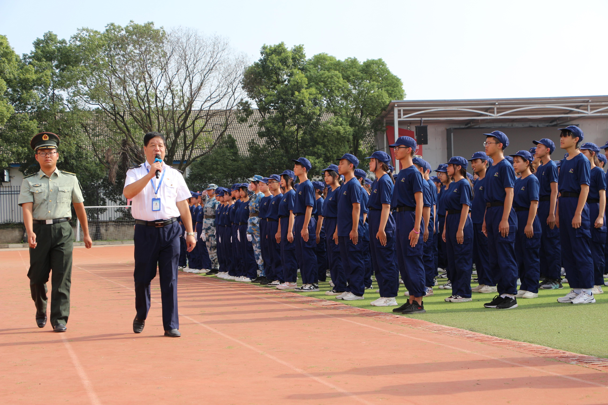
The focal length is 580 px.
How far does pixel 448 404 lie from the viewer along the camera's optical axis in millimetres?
3531

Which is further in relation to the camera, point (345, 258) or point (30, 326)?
point (345, 258)

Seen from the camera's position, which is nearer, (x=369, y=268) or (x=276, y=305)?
(x=276, y=305)

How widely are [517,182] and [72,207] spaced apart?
3195 cm

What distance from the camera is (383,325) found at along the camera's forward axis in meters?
6.38

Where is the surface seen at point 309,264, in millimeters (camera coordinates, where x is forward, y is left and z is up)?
(10203, -103, -1100)

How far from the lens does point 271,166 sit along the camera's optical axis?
106 ft

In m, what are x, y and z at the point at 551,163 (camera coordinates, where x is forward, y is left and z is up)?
(8.57, -3.67, 0.58)

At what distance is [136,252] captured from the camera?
602 cm

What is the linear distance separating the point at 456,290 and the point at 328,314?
1.97 meters

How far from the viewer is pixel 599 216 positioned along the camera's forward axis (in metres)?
7.77

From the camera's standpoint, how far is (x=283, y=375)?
14.0 ft

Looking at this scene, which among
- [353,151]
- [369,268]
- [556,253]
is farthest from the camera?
[353,151]

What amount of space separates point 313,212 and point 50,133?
555 centimetres

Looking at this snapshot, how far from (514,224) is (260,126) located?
26.1 metres

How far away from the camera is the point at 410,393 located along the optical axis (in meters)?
3.77

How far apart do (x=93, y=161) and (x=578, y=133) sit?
3262cm

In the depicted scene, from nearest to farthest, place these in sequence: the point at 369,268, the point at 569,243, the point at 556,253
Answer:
the point at 569,243 < the point at 556,253 < the point at 369,268

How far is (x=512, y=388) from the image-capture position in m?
3.84

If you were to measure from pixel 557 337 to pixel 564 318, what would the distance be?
1.06 metres

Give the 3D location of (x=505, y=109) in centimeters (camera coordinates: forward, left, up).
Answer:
(2703, -945, 437)

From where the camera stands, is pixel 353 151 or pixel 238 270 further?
pixel 353 151

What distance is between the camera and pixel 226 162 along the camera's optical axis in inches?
1328
